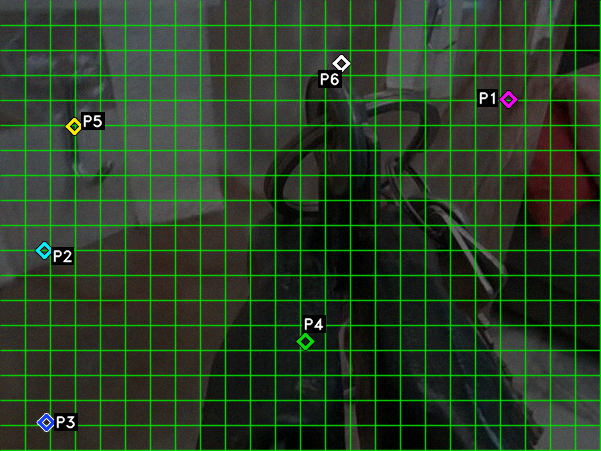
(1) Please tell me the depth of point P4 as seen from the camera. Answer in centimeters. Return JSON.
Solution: {"estimate_cm": 6.3}
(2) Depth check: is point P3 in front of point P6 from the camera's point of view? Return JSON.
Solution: {"estimate": true}
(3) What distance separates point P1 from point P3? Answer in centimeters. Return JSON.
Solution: {"estimate_cm": 42.9}
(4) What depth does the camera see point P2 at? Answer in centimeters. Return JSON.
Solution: {"estimate_cm": 12.4}
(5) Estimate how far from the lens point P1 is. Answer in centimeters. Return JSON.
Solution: {"estimate_cm": 43.7}
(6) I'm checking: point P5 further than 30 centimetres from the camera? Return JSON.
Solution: {"estimate": false}
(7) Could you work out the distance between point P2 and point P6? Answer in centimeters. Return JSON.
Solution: {"estimate_cm": 13.7}
